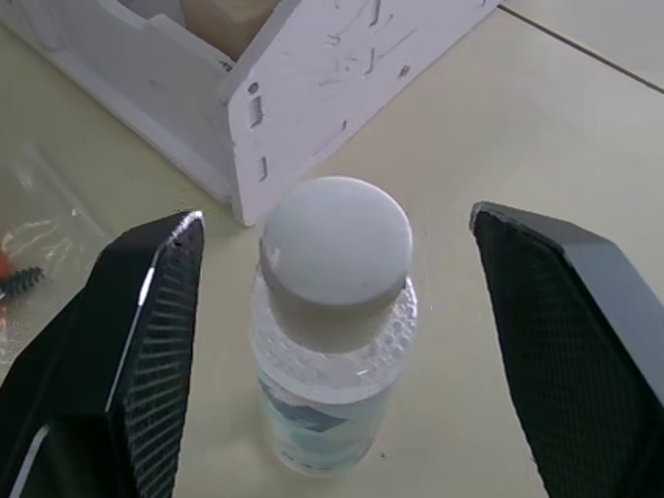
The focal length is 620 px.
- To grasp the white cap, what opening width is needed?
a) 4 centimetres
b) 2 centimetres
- b)
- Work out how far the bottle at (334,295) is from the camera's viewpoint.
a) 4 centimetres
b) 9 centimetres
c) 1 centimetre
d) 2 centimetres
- b)
